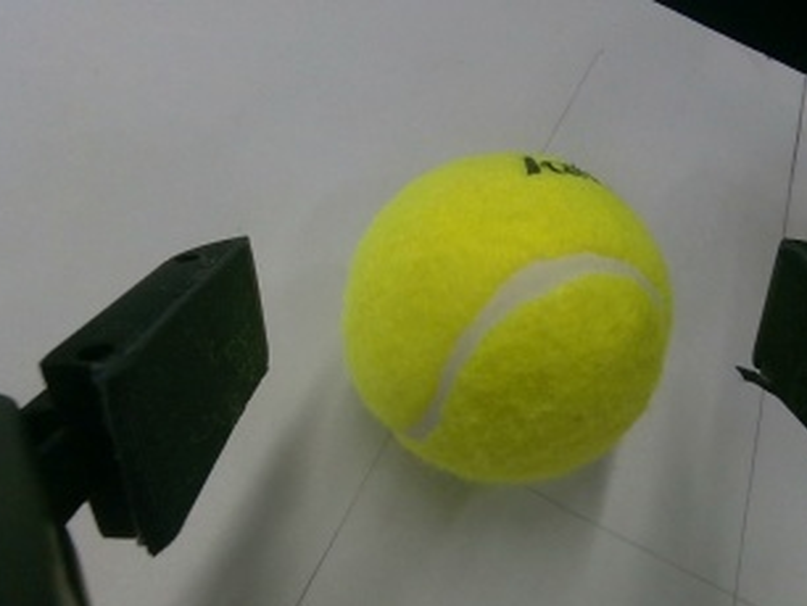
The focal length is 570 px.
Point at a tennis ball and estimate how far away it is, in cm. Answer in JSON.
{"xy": [507, 312], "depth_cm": 9.0}
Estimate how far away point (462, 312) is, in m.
0.090
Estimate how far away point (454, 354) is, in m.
0.091
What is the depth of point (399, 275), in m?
0.095
